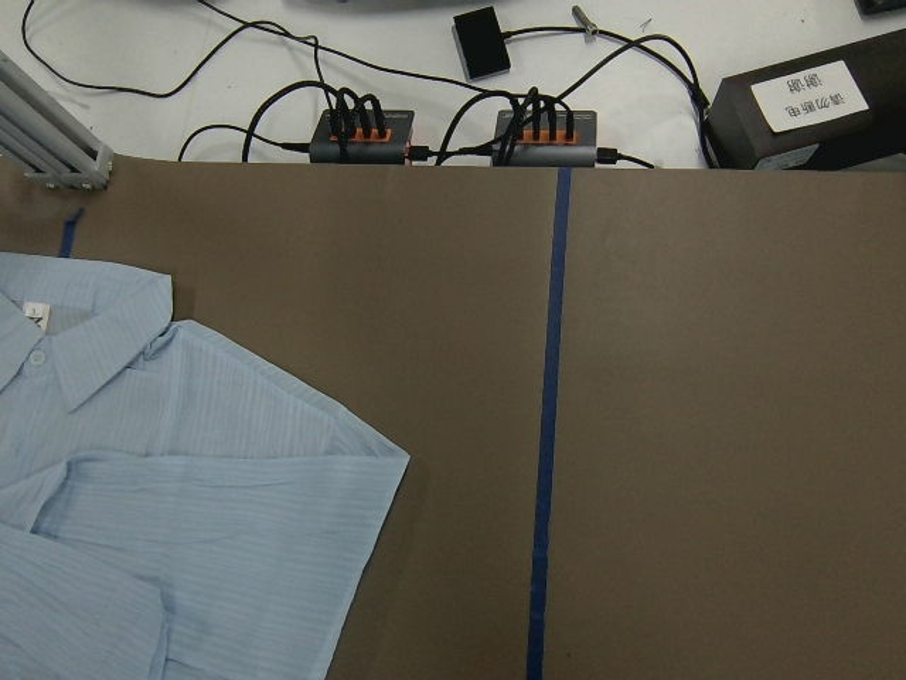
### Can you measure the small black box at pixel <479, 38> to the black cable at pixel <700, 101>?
roughly 22.5 cm

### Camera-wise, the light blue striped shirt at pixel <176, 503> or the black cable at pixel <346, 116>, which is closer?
Should be the light blue striped shirt.

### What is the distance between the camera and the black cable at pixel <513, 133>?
The black cable at pixel <513, 133> sits about 55.7 cm away.

